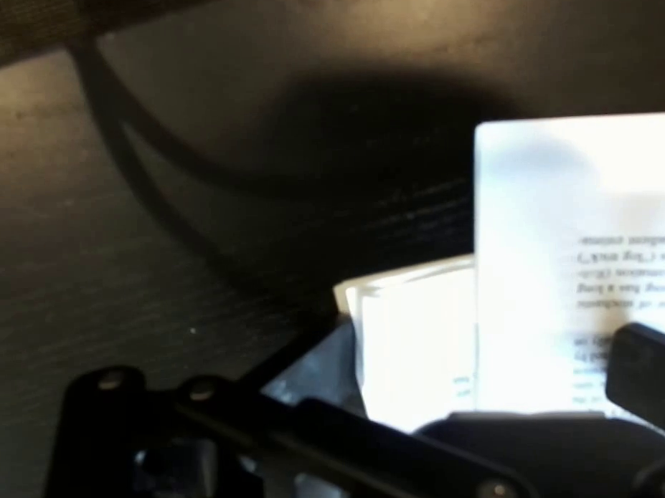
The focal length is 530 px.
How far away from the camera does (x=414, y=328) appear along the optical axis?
13.9 cm

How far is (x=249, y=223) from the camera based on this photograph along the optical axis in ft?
0.444

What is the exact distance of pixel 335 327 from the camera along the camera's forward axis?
0.131 metres

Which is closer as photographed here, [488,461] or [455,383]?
[488,461]

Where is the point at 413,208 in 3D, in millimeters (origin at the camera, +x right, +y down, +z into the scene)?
(20, -10, 130)

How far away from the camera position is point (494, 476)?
0.233ft

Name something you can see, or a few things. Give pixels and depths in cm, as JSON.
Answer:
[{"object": "printed page", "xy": [653, 240], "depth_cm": 12.8}, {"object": "smaller sheaf", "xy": [409, 334], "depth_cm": 14.0}]

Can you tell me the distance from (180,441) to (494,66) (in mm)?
102

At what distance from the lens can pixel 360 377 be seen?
0.473ft

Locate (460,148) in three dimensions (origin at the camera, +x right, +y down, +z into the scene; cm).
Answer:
(3.1, -2.4, 12.5)

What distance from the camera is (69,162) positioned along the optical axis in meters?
0.135

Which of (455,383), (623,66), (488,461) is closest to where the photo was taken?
(488,461)

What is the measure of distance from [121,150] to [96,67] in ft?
0.064

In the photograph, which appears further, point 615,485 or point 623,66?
point 623,66

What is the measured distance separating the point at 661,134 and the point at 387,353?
8.7cm

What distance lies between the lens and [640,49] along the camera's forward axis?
0.115 meters

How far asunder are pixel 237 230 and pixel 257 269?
0.012m

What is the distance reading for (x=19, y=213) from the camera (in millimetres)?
140
